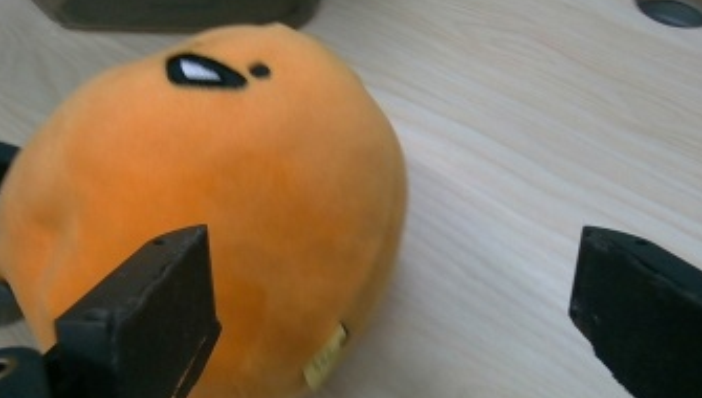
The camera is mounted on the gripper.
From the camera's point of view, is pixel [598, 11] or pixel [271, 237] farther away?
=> pixel [598, 11]
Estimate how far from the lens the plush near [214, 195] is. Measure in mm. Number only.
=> 111
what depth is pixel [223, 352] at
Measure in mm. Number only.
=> 106
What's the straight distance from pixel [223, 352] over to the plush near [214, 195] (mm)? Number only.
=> 38
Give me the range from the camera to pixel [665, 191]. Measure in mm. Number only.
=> 205
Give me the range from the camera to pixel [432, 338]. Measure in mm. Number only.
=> 184
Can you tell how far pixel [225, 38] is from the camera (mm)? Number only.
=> 134
